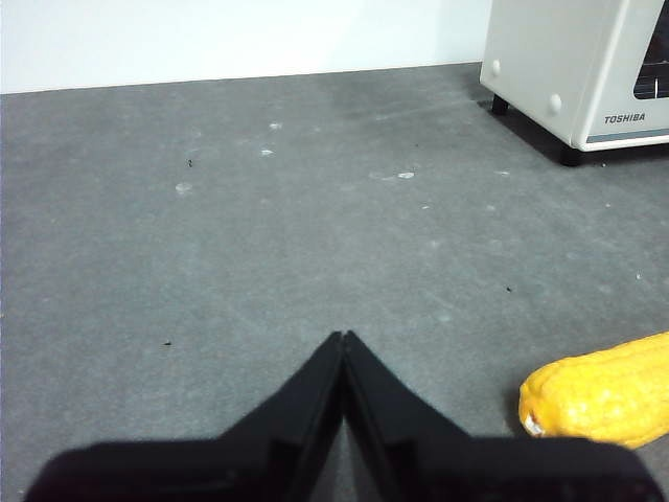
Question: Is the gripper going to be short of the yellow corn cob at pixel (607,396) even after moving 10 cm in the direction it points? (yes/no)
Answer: no

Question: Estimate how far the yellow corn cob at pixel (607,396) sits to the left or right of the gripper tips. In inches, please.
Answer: Around 4.3 in right.

